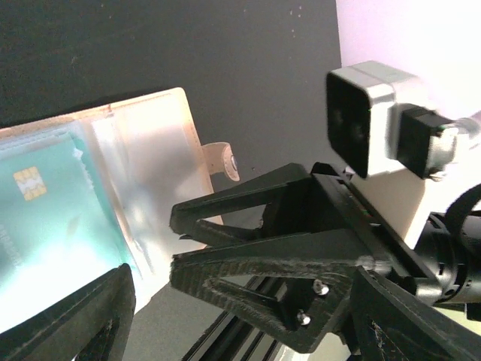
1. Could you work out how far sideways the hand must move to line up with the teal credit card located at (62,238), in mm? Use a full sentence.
The off-center distance of the teal credit card located at (62,238) from the gripper centerline is 73 mm left.
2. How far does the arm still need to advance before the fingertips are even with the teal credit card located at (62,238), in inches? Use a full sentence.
In the pointing direction, the distance still to close between the jaws and the teal credit card located at (62,238) is 1 in.
